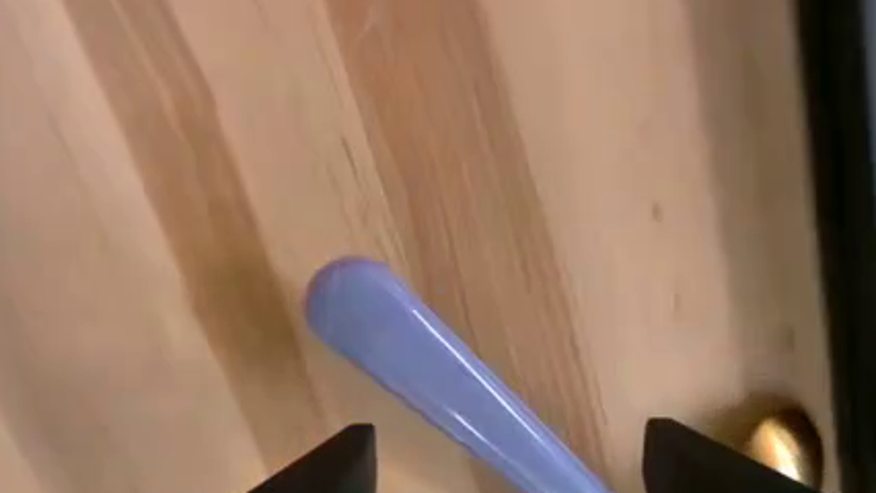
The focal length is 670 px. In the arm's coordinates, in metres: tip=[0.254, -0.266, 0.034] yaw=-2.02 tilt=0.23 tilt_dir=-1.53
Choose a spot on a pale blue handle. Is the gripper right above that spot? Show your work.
Pale blue handle: pixel (371, 317)
Spot straight below the gripper: (470, 387)
Gap right in the image: about -0.020 m
Gap up in the image: about 0.016 m
Image right, in the arm's axes = (cos(yaw), sin(yaw)) = (cos(-2.02), sin(-2.02)) = (-0.434, -0.901)
Image up, in the arm's axes = (-sin(yaw), cos(yaw)) = (0.901, -0.434)
Move = gap right * image right + gap up * image up = -0.020 * (-0.434, -0.901) + 0.016 * (0.901, -0.434) = (0.023, 0.011) m
New position = tip + move = (0.254, -0.266) + (0.023, 0.011) = (0.277, -0.255) m
Length of the move = sqrt(0.023^2 + 0.011^2) = 0.025 m
Lined up (within 0.02 m)? 0.025 >= 0.02, so no
